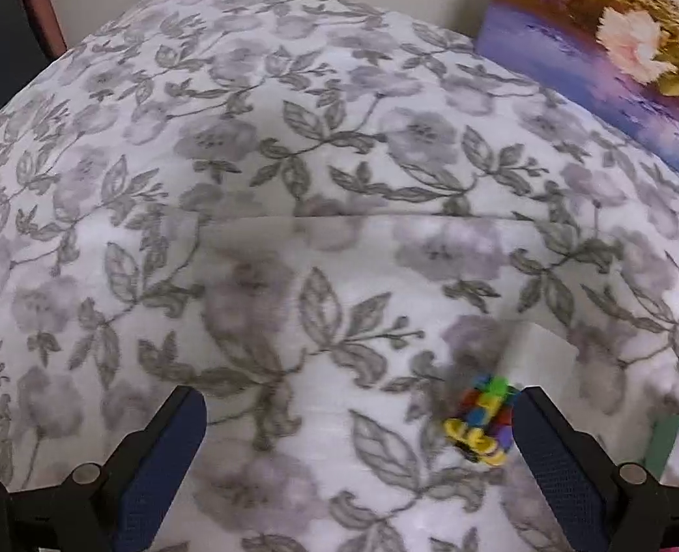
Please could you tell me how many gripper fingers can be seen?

There are two gripper fingers in view.

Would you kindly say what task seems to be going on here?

The gripper seems to be reaching towards a small colourful object on the floral cloth, perhaps to pick it up.

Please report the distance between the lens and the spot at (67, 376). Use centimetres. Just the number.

21.9

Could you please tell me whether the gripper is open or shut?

Open, with a wide gap

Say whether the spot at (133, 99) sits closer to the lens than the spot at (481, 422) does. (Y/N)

N

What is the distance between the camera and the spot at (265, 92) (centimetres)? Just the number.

33.3

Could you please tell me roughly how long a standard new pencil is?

About 19 centimetres

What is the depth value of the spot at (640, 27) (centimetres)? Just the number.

23.7

